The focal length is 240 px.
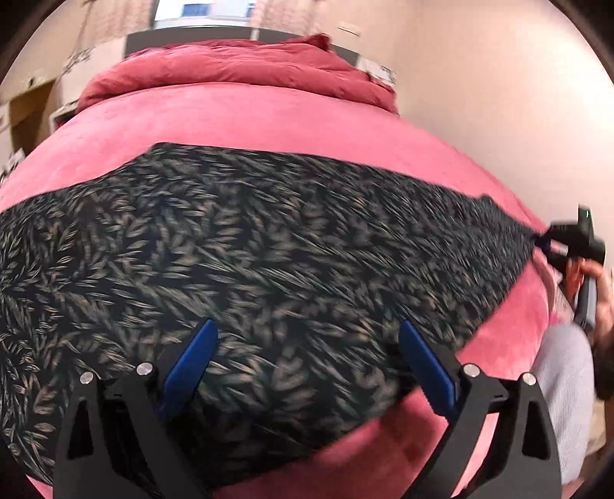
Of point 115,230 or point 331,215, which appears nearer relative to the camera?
point 115,230

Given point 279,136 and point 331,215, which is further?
point 279,136

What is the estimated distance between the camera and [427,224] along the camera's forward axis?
0.23m

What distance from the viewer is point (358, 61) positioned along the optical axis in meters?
1.48

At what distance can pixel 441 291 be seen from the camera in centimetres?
17.0

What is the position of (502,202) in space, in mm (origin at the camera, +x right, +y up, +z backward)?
(592, 171, -522)

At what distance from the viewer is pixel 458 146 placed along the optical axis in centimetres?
134.5

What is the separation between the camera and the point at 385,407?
10.1 centimetres

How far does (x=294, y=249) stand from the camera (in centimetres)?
16.0

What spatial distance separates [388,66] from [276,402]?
258.4 cm

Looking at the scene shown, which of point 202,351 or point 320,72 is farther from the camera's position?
point 320,72

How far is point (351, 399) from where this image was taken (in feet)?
0.33

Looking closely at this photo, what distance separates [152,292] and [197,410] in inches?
2.63

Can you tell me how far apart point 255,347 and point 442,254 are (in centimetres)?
19.2

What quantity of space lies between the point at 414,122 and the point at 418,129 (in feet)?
3.61

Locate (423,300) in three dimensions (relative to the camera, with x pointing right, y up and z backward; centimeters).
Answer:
(8.7, -3.1, -15.9)

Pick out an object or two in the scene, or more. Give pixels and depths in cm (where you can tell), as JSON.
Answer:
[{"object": "pink bed", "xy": [269, 115], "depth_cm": 41.9}, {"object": "wall", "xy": [499, 96]}, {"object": "bunched red duvet", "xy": [246, 69], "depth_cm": 72.6}]

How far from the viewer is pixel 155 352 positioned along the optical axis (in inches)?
3.51
